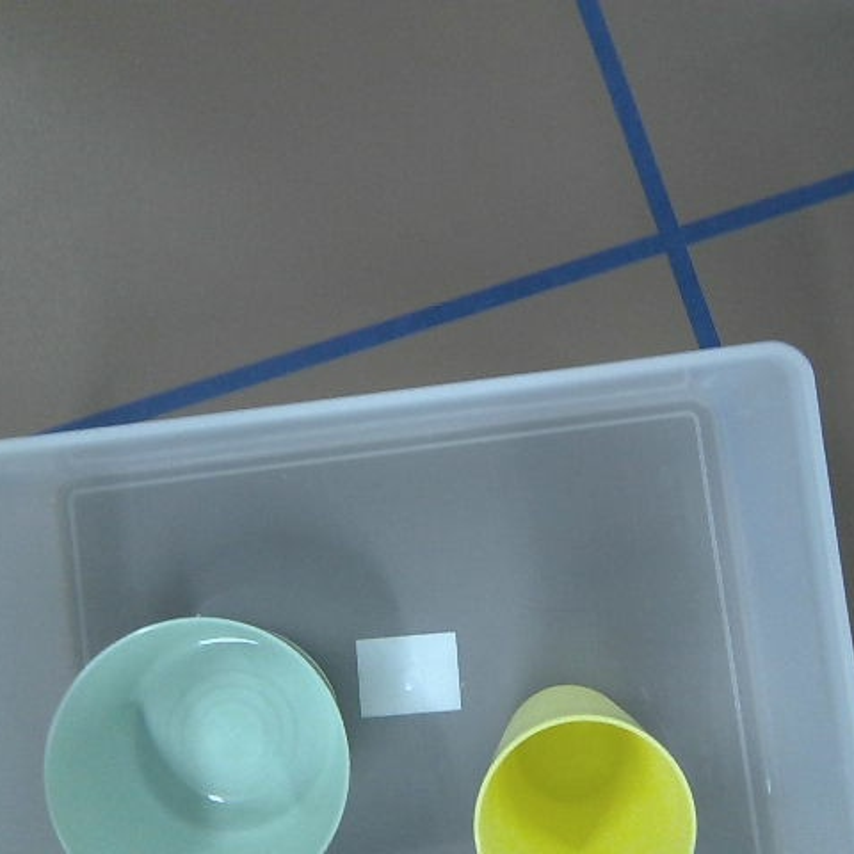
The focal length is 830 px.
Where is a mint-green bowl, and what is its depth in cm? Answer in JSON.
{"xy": [198, 737], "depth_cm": 37.0}
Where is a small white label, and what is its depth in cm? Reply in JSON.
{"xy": [411, 671], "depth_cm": 37.5}
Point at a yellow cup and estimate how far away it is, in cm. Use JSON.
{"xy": [580, 781], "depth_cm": 36.6}
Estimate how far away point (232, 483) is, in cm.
37.9
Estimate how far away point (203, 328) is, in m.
0.386
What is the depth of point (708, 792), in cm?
37.0
